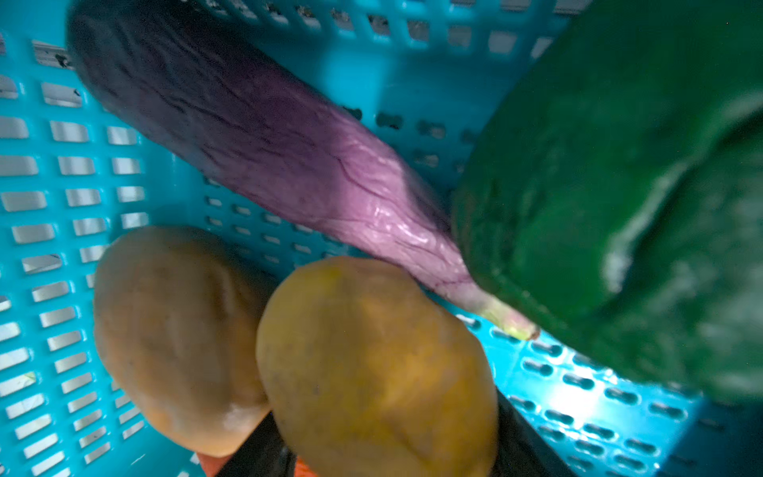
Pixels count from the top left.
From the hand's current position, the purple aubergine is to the left.
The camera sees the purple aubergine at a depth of 72 millimetres.
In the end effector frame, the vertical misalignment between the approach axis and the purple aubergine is 76 millimetres up.
